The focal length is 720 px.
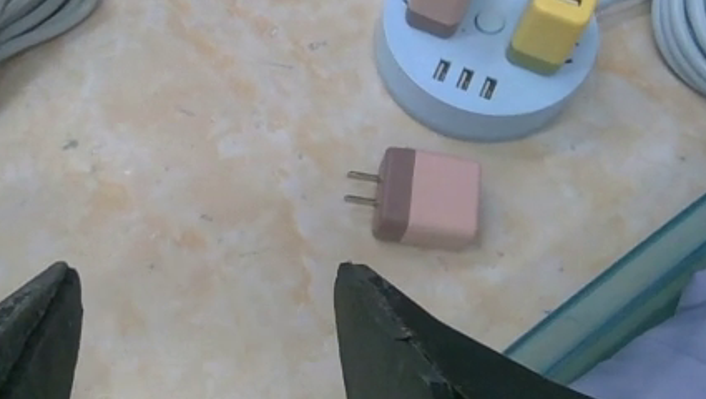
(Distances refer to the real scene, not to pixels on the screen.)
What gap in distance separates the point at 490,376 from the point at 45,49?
0.361 meters

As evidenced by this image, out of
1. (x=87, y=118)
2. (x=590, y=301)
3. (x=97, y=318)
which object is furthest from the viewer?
(x=87, y=118)

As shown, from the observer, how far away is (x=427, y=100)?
1.201ft

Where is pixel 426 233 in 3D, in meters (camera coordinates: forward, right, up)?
(0.343, 0.032, -0.016)

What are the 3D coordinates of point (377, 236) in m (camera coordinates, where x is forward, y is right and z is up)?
(0.357, 0.011, -0.018)

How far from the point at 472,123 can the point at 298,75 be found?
9.5cm

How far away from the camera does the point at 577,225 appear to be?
0.376 metres

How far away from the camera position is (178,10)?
39.8 centimetres

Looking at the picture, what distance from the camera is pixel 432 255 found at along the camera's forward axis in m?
0.362

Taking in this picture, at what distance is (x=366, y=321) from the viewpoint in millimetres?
123

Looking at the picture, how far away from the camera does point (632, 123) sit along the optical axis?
1.313ft

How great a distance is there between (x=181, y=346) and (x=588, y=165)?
0.734ft

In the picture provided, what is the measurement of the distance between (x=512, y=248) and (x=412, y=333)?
10.59 inches

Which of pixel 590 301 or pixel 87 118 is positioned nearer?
pixel 590 301

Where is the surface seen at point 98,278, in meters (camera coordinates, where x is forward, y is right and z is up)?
(0.338, -0.125, -0.039)

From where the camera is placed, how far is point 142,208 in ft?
1.161

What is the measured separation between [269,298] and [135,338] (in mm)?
67

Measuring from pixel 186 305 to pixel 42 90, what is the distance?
14.6 centimetres

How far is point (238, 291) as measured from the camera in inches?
13.55

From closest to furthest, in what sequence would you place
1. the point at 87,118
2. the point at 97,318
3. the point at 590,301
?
the point at 590,301 → the point at 97,318 → the point at 87,118

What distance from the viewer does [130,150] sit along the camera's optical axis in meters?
0.364

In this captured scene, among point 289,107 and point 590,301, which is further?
point 289,107

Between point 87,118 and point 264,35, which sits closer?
point 87,118
